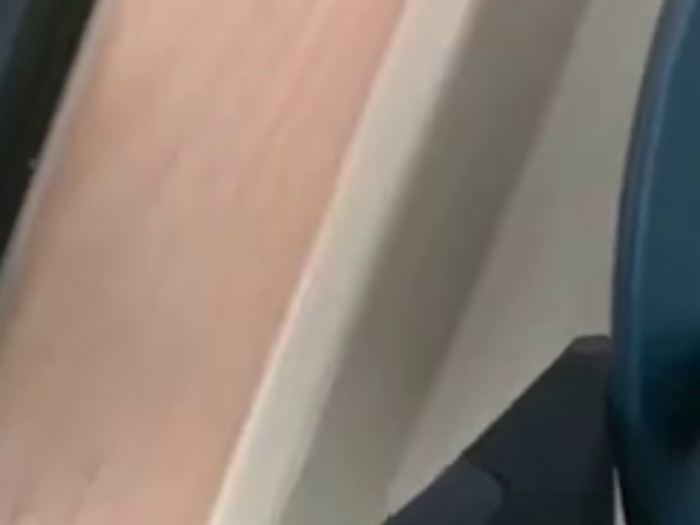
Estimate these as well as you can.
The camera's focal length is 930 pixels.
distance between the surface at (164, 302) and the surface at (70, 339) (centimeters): 1.7
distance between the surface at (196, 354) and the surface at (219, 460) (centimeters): 1.4
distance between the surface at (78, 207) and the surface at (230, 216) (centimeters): 2.4
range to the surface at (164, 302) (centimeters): 13.5
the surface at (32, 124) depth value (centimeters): 14.6
